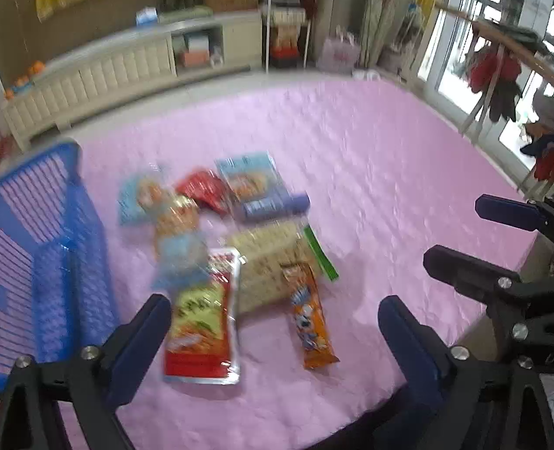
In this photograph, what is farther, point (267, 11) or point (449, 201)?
point (267, 11)

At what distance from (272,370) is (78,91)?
1658mm

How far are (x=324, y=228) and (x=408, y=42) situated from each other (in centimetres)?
255.7

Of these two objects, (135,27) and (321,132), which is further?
(135,27)

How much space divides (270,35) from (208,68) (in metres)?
0.453

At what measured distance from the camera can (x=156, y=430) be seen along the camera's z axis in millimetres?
166

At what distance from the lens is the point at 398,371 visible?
0.692ft

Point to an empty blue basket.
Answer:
[29, 259]

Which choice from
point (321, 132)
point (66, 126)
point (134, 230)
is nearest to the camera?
point (134, 230)

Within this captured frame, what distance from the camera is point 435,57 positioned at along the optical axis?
1307mm

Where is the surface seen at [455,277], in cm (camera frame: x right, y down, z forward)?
(6.5, 1.9, 8.0)

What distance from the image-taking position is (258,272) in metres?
0.241

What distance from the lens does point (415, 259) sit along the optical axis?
28.4 cm

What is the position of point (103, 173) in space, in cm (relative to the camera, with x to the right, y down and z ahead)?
(-27.7, -8.1, 35.5)

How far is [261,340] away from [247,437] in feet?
0.307

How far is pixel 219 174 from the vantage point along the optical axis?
1.010 feet

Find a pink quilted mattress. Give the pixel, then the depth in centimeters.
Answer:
[378,172], 36.9 centimeters

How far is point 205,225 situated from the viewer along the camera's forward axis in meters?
0.305

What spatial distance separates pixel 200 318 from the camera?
0.679 ft
